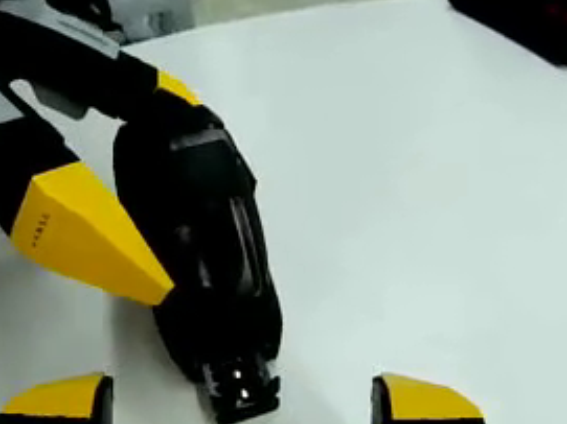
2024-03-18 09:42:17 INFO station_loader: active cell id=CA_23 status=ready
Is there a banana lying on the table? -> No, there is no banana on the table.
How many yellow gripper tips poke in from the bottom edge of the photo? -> There are two yellow tips at the bottom edge.
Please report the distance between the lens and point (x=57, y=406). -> 0.086 metres.
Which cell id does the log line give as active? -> CA_23
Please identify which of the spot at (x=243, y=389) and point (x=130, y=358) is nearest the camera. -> The spot at (x=243, y=389).
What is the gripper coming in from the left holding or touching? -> A long black object with a shiny end
